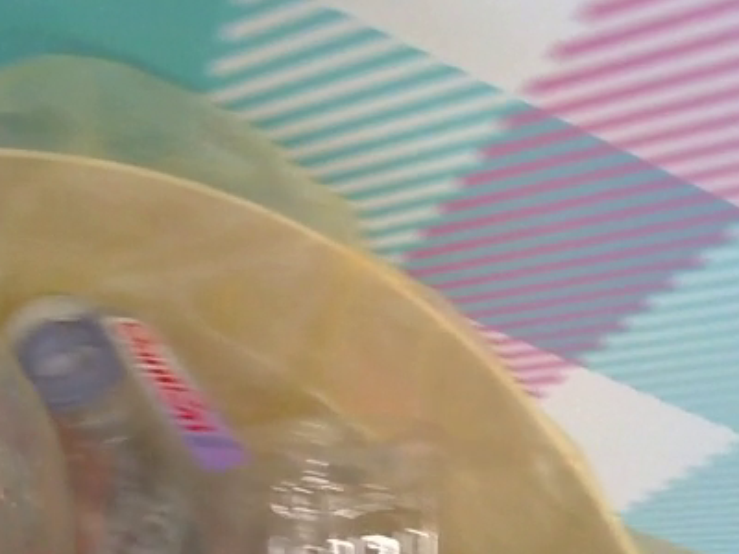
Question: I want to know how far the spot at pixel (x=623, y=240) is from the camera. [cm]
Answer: 25.8 cm

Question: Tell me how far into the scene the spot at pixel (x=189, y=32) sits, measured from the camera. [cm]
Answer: 21.7 cm

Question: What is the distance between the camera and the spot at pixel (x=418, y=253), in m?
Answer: 0.268 m

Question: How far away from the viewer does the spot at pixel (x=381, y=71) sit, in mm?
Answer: 222 mm

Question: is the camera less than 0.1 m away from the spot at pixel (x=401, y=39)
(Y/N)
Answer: N

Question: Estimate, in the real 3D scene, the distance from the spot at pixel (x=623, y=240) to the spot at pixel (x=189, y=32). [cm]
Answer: 15.7 cm

